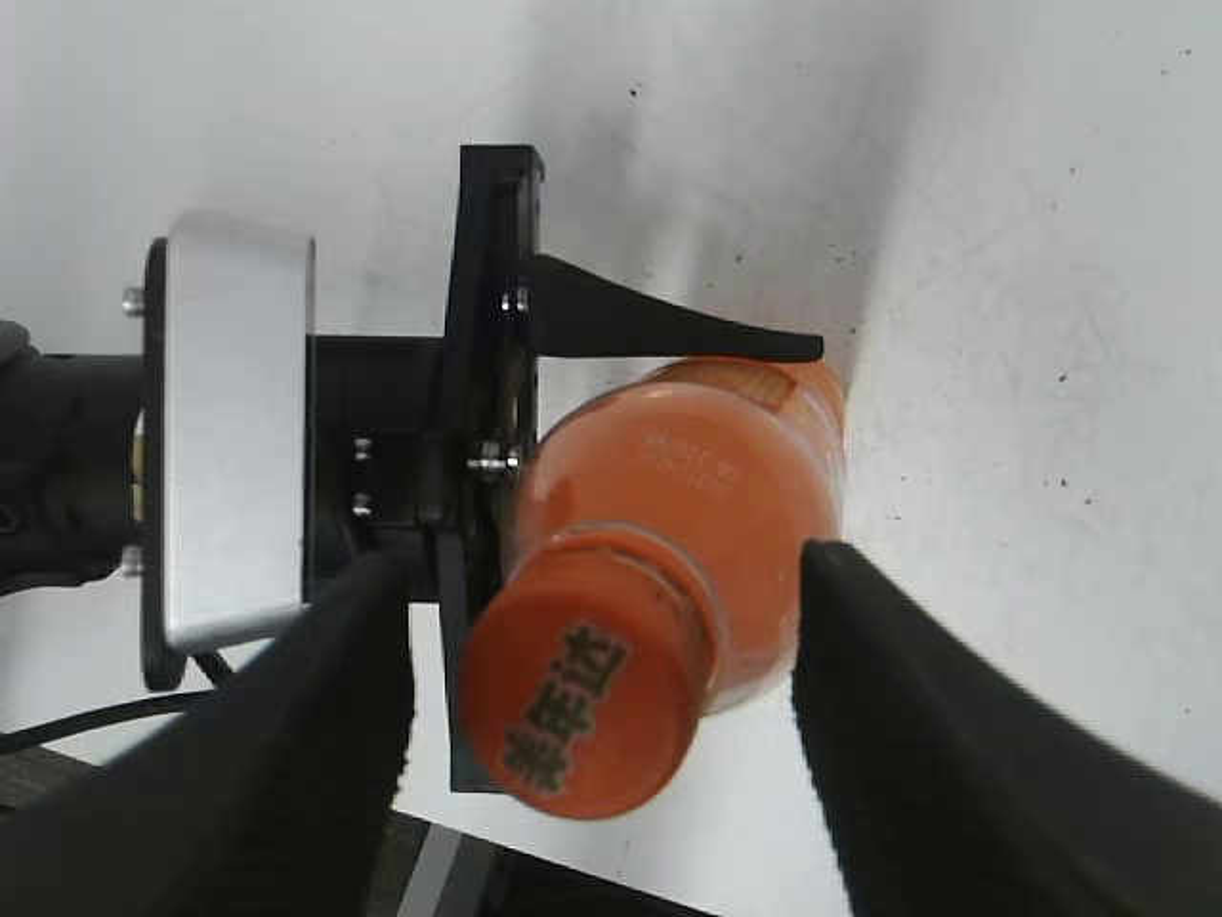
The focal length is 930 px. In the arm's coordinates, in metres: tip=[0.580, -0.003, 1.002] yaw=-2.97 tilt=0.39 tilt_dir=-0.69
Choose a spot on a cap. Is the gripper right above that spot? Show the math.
Cap: pixel (589, 698)
Spot straight below the gripper: (606, 620)
Offset right in the picture ~ 0.003 m
Offset up in the picture ~ -0.002 m
Picture right, in the arm's axes = (cos(yaw), sin(yaw)) = (cos(-2.97), sin(-2.97)) = (-0.985, -0.171)
Picture up, in the arm's axes = (-sin(yaw), cos(yaw)) = (0.171, -0.985)
Move = offset right * picture right + offset up * picture up = 0.003 * (-0.985, -0.171) + (-0.002) * (0.171, -0.985) = (-0.003, 0.001) m
Target = tip + move = (0.580, -0.003) + (-0.003, 0.001) = (0.577, -0.002) m
Length of the move = sqrt((-0.003)**2 + 0.001**2) = 0.003 m
Lined up (within 0.02 m)? 0.003 < 0.02, so yes
